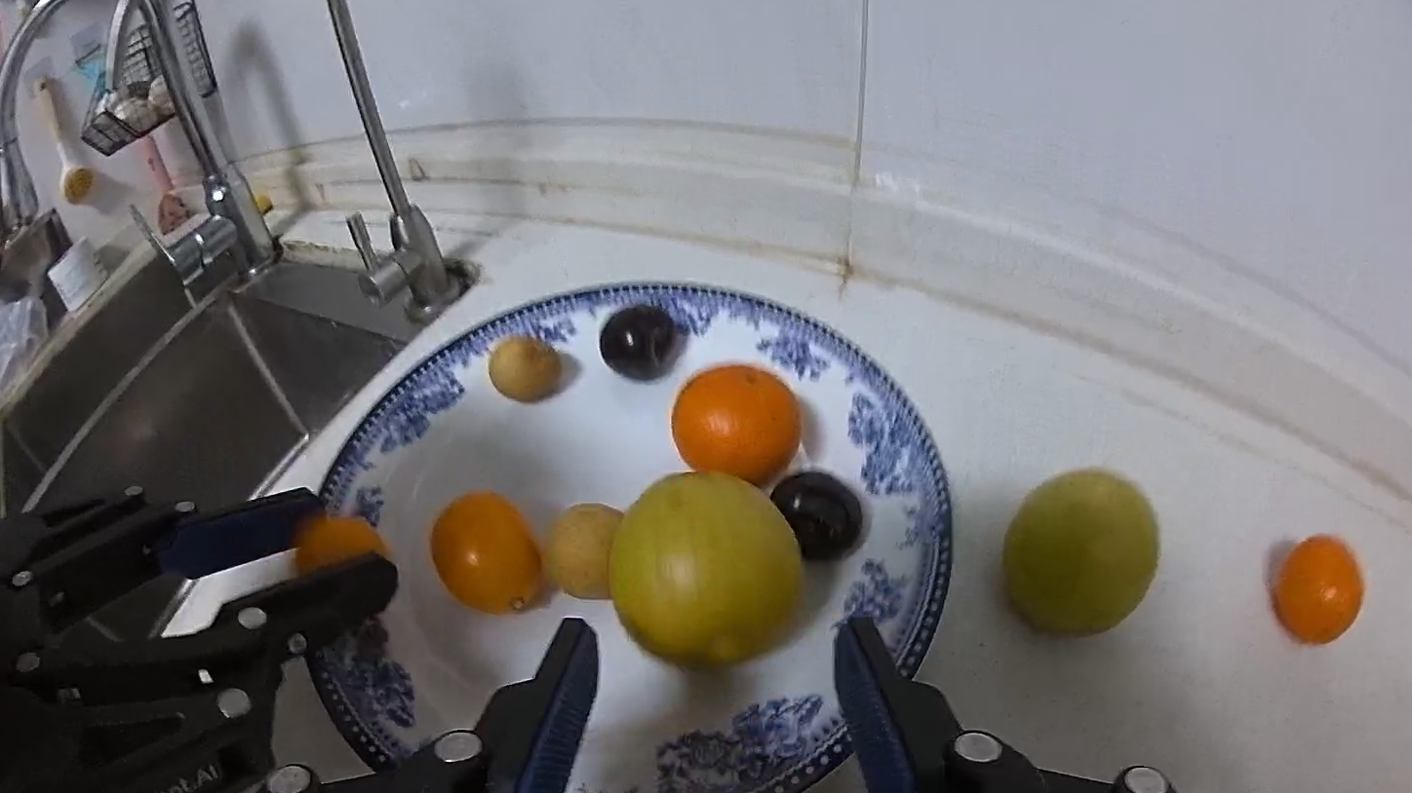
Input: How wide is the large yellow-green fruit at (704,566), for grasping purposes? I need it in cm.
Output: 4.7 centimeters
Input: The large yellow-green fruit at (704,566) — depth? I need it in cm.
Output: 13.1 centimeters
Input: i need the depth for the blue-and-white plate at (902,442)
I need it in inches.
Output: 7.6 inches
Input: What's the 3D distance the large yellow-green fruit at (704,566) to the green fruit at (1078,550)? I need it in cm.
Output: 9.8 centimeters
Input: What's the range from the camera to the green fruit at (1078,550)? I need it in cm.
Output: 13.6 centimeters
